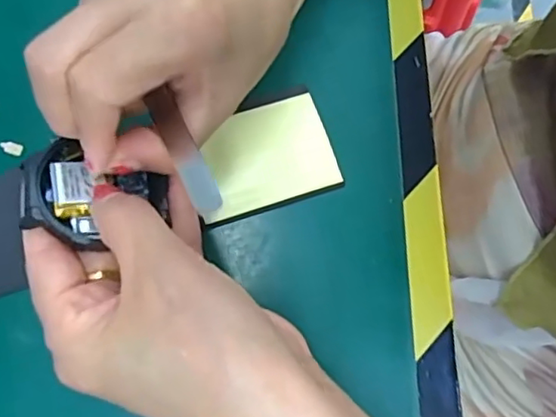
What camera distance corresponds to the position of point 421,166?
0.290 meters

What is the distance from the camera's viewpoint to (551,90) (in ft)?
1.200

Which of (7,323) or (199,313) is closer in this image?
(199,313)

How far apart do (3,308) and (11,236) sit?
3.3 cm

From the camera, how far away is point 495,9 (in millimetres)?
1162

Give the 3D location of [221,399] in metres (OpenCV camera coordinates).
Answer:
(-0.017, 0.057, 0.176)

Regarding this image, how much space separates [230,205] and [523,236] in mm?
192

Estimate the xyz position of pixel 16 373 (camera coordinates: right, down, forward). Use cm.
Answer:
(-11.8, 7.4, 26.2)

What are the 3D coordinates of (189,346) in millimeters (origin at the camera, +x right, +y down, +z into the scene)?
(-26, 41, 176)

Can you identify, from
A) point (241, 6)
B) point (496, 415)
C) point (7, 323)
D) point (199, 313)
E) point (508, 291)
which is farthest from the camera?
point (496, 415)

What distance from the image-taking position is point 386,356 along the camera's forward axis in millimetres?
267

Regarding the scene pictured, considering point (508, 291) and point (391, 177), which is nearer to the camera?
point (391, 177)

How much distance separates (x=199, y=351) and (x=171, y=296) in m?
0.019

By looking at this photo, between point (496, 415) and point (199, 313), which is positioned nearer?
point (199, 313)

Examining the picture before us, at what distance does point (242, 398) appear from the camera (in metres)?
0.175

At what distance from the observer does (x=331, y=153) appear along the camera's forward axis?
0.292 m

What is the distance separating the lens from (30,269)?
199mm

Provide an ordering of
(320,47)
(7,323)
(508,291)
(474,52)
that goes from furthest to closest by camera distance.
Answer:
(474,52) > (508,291) > (320,47) > (7,323)

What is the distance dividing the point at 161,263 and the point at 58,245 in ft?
0.155

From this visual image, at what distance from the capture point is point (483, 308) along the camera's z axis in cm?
37.9

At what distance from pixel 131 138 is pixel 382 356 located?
14.7 centimetres

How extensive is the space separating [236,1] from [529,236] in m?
0.245

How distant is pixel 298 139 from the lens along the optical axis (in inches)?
11.58
